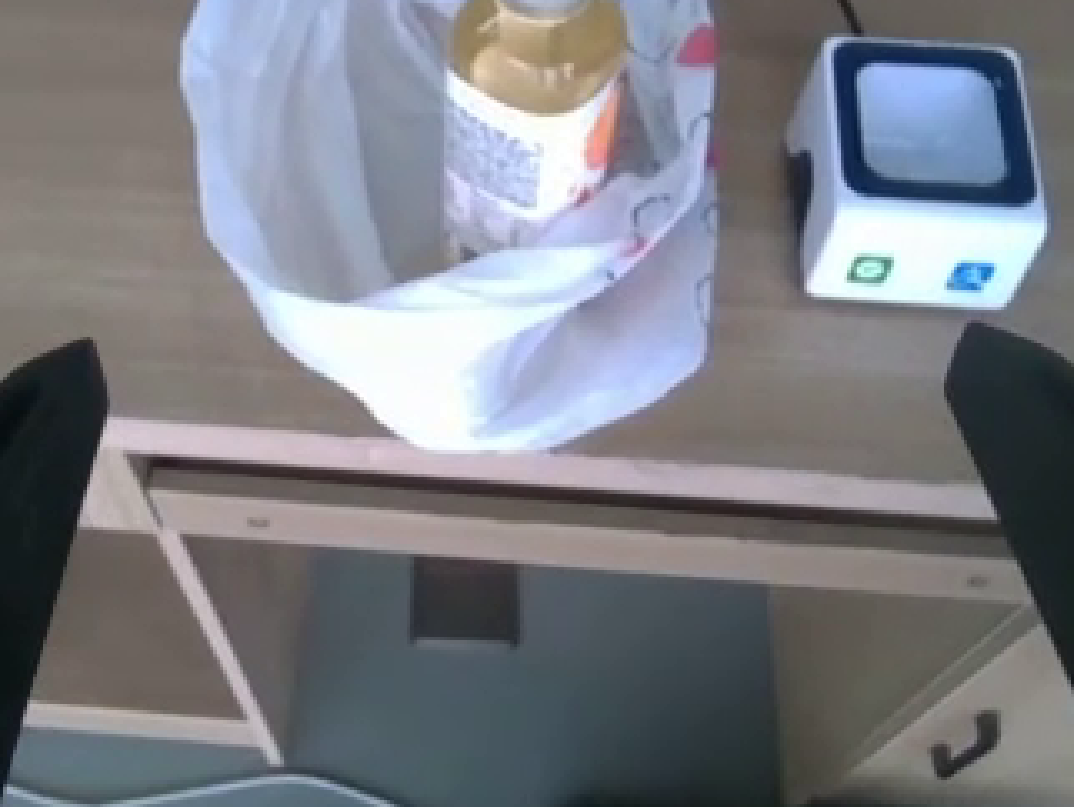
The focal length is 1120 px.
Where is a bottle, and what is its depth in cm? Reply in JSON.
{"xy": [542, 28], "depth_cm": 39.4}
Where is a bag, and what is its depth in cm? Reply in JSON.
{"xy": [498, 351], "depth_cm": 43.6}
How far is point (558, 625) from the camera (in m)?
1.173
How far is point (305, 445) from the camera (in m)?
0.480
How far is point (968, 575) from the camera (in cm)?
57.2
